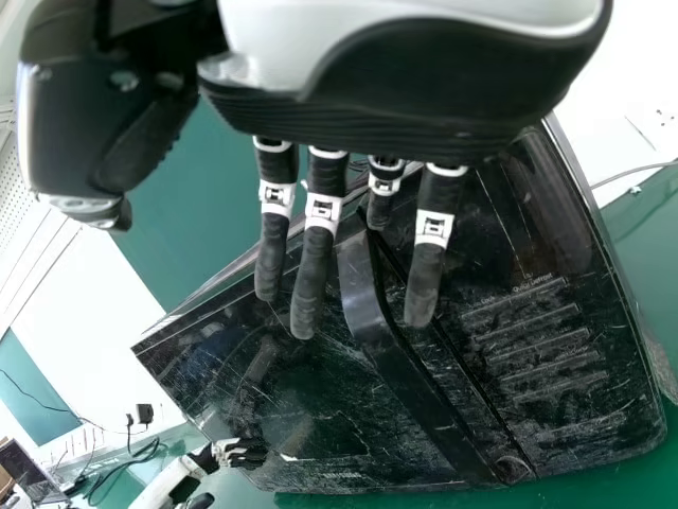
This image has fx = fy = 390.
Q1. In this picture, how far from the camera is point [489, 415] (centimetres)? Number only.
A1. 23.4

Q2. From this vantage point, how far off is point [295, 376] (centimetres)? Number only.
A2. 27.7

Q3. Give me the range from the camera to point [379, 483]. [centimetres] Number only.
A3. 30.6

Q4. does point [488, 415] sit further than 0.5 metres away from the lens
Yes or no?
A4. no

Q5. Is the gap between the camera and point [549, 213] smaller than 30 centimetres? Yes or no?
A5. yes

